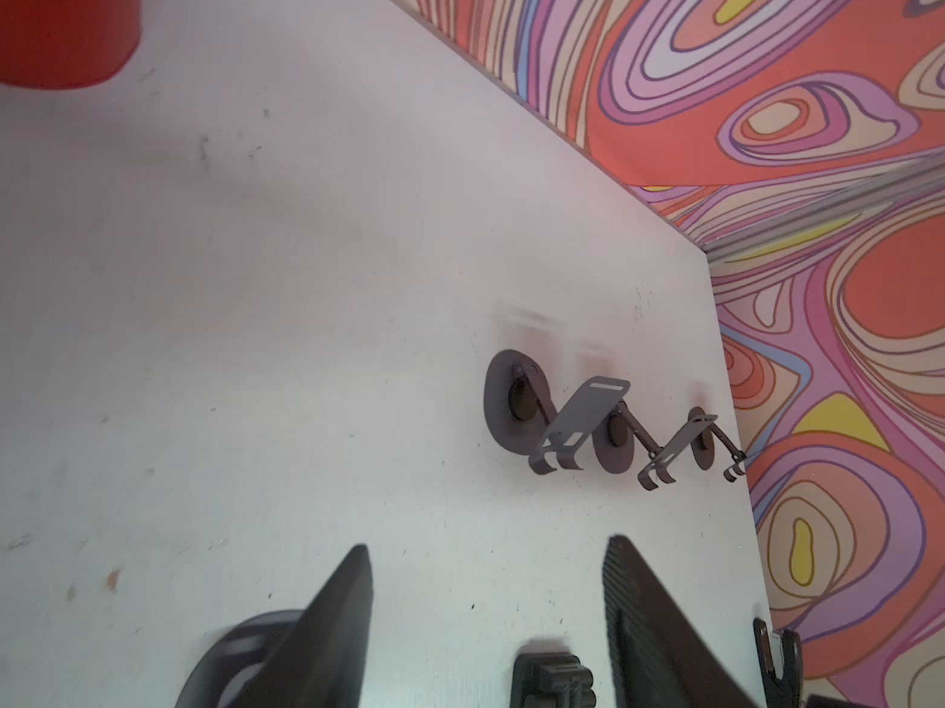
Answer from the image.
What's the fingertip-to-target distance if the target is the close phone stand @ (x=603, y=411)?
about 238 millimetres

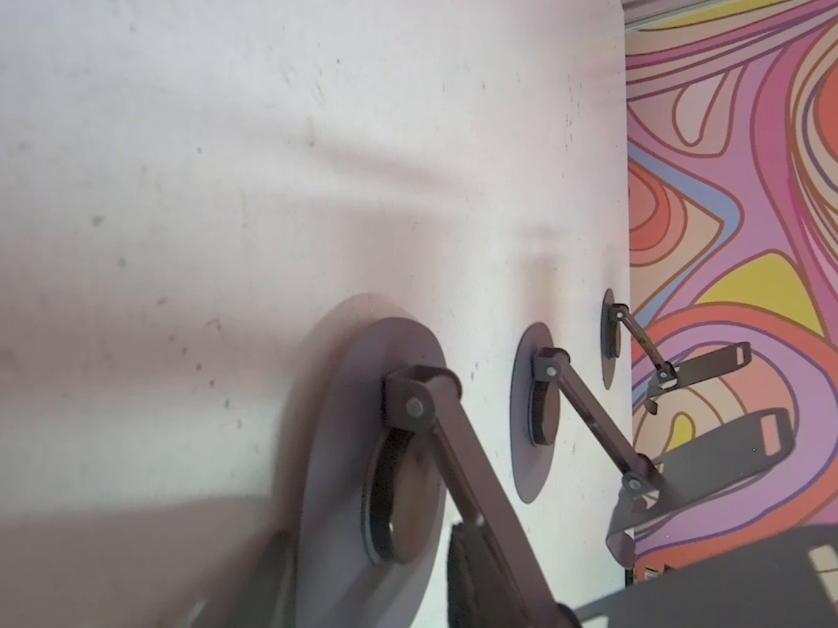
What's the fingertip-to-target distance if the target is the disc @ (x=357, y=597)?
about 26 millimetres

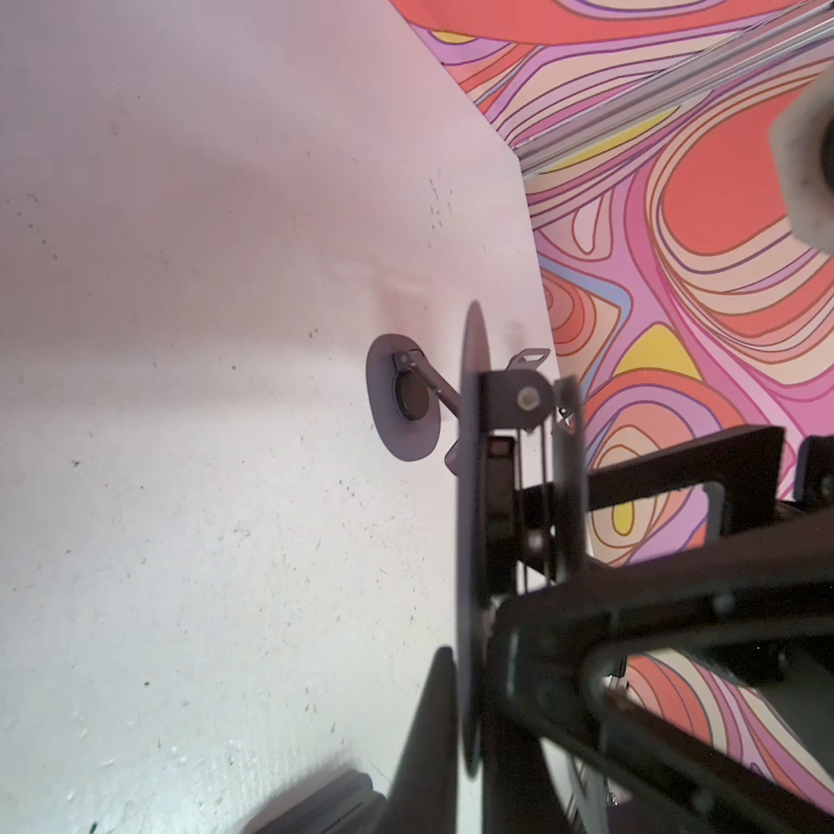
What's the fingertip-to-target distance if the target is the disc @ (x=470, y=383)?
about 55 millimetres

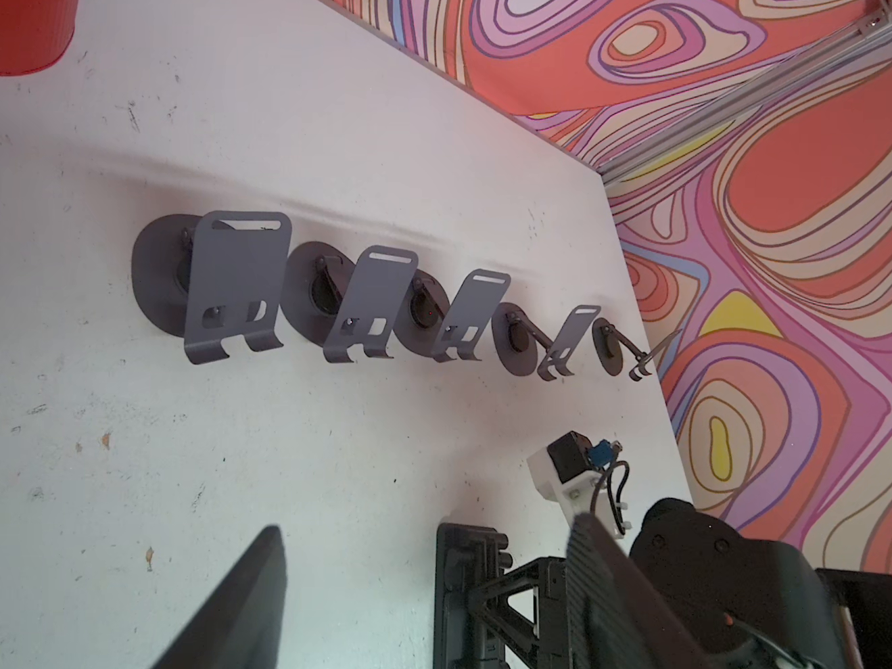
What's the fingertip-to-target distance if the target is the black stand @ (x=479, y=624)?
about 322 millimetres

